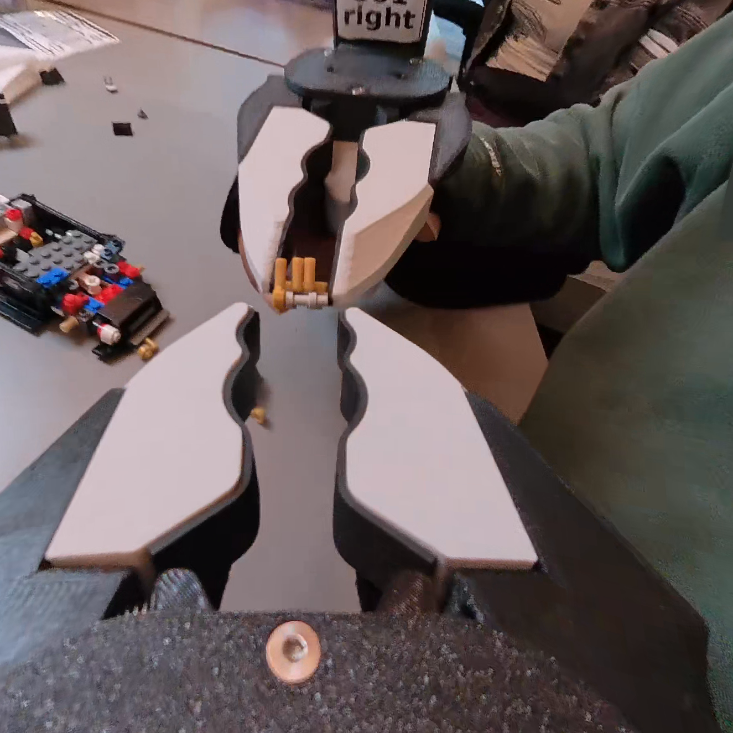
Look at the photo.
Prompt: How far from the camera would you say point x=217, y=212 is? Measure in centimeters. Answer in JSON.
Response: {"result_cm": 33.6}

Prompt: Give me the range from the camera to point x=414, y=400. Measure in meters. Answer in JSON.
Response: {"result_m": 0.094}

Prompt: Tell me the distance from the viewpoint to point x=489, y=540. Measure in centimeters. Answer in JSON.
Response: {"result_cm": 7.0}

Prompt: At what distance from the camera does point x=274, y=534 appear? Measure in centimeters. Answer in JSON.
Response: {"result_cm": 20.5}

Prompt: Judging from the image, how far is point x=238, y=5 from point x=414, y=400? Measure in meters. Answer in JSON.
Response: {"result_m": 0.858}

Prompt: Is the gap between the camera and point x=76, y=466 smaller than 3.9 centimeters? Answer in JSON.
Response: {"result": false}

